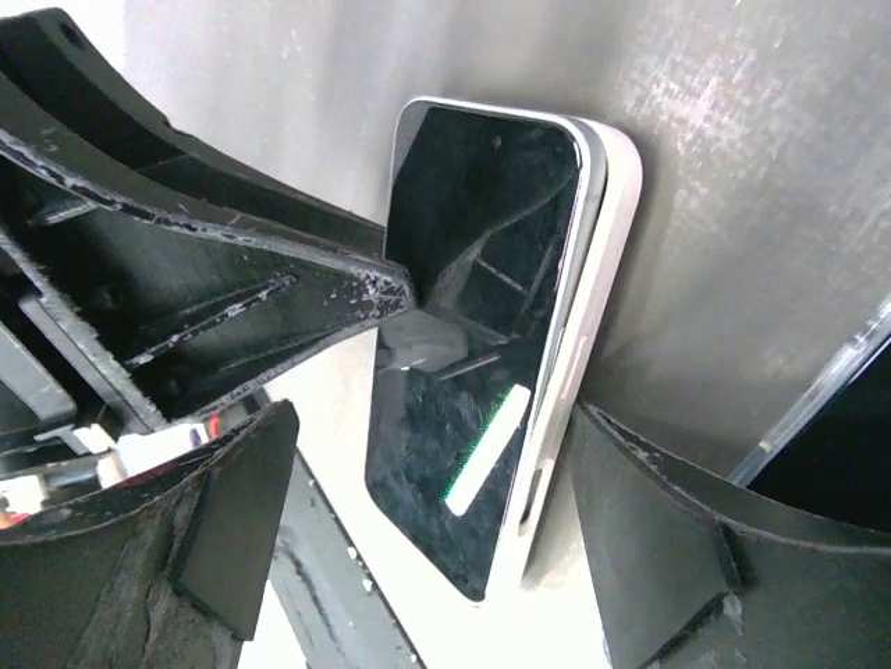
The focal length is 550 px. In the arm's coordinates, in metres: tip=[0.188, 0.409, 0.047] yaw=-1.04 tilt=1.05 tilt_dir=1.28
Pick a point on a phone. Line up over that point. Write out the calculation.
Phone: pixel (515, 202)
Spot straight below the gripper: (465, 404)
Offset right in the picture ≈ 0.019 m
Offset up in the picture ≈ 0.056 m
Picture right, in the arm's axes = (cos(yaw), sin(yaw)) = (cos(-1.04), sin(-1.04)) = (0.506, -0.862)
Picture up, in the arm's axes = (-sin(yaw), cos(yaw)) = (0.862, 0.506)
Move = offset right × picture right + offset up × picture up = 0.019 × (0.506, -0.862) + 0.056 × (0.862, 0.506) = (0.058, 0.012) m
Target = tip + move = (0.188, 0.409) + (0.058, 0.012) = (0.246, 0.421) m
Length of the move = √(0.058² + 0.012²) = 0.059 m
Lined up to begin with (within 0.02 m)? 0.059 ≥ 0.02, so no
